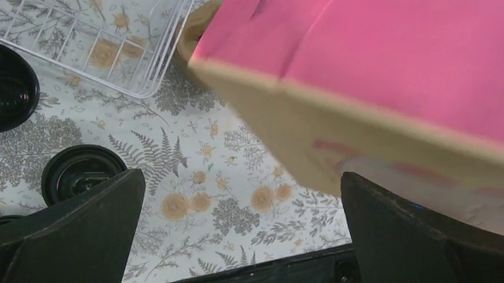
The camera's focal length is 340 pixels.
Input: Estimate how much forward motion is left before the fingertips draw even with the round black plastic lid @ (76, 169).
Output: About 11.9 cm.
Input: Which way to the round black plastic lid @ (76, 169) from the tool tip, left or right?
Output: Left.
